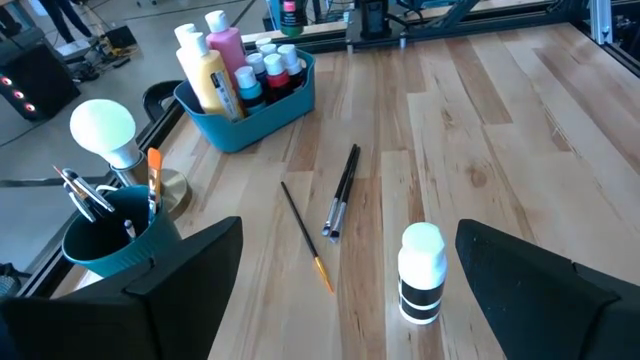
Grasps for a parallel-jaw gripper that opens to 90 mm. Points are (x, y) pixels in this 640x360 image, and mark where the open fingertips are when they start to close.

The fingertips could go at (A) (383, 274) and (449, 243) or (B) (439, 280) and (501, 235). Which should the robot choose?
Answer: A

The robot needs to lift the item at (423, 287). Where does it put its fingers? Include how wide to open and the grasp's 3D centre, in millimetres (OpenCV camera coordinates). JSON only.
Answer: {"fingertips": [[383, 261], [462, 271]], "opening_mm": 54, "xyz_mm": [70, 59, 228]}

